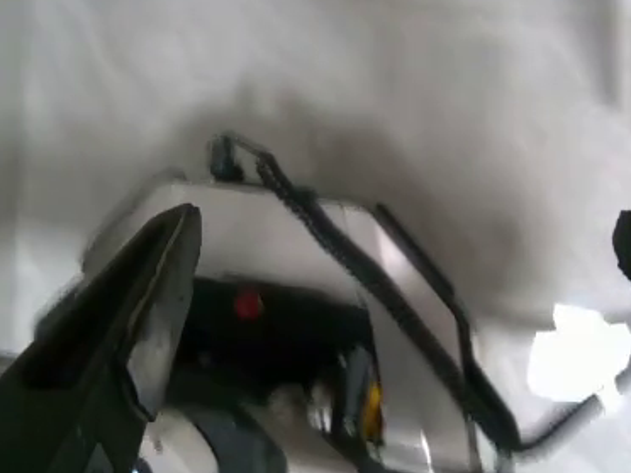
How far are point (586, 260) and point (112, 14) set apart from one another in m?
0.790

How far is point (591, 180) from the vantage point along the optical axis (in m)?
0.695

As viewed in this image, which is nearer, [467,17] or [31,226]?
[467,17]

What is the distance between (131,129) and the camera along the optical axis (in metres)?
0.911

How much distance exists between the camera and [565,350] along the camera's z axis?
73.4cm

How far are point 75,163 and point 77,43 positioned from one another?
0.190m

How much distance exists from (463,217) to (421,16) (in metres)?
0.280

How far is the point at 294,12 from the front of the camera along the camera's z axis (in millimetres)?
802

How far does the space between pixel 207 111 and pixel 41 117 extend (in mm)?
286

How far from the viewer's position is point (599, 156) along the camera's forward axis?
2.258ft

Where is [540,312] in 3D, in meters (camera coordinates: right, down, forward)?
(0.309, 0.105, 0.739)

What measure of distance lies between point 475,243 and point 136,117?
55.8cm

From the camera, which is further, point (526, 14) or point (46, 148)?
point (46, 148)

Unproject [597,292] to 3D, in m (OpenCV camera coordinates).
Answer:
(0.377, 0.075, 0.710)

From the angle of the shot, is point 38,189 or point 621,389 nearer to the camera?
point 621,389

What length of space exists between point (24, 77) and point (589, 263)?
2.788 ft

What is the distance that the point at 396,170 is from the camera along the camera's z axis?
0.780 m

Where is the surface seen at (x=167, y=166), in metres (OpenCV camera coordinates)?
(-0.229, -0.109, 0.899)

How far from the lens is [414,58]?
29.67 inches

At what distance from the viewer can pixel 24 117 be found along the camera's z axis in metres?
0.880

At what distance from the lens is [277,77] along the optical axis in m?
0.822
